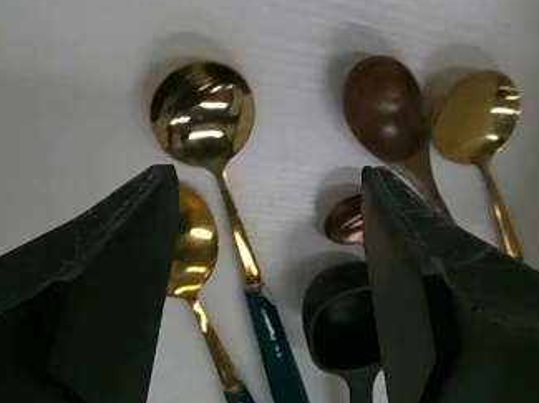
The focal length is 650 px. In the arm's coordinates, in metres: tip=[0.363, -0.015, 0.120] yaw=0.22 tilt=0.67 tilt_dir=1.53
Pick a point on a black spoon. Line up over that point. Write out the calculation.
Black spoon: pixel (339, 302)
Where the gripper would land: (227, 99)
Error right in the image ≈ 0.043 m
Error up in the image ≈ -0.090 m
Image right, in the arm's axes = (cos(yaw), sin(yaw)) = (cos(0.22), sin(0.22)) = (0.976, 0.218)
Image up, in the arm's axes = (-sin(yaw), cos(yaw)) = (-0.218, 0.976)
Move = error right * image right + error up * image up = 0.043 * (0.976, 0.218) + (-0.090) * (-0.218, 0.976) = (0.062, -0.078) m
Target = tip + move = (0.363, -0.015) + (0.062, -0.078) = (0.425, -0.093) m
Distance to move = sqrt(0.062^2 + (-0.078)^2) = 0.100 m
Lined up before moving (within 0.02 m)? 0.100 >= 0.02, so no
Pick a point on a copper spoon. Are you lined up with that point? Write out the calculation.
Copper spoon: pixel (387, 116)
Where the gripper would land: (227, 99)
Error right in the image ≈ 0.061 m
Error up in the image ≈ -0.012 m
Image right, in the arm's axes = (cos(yaw), sin(yaw)) = (cos(0.22), sin(0.22)) = (0.976, 0.218)
Image up, in the arm's axes = (-sin(yaw), cos(yaw)) = (-0.218, 0.976)
Move = error right * image right + error up * image up = 0.061 * (0.976, 0.218) + (-0.012) * (-0.218, 0.976) = (0.062, 0.002) m
Target = tip + move = (0.363, -0.015) + (0.062, 0.002) = (0.425, -0.013) m
Distance to move = sqrt(0.062^2 + 0.002^2) = 0.062 m
Lined up (within 0.02 m)? 0.062 >= 0.02, so no
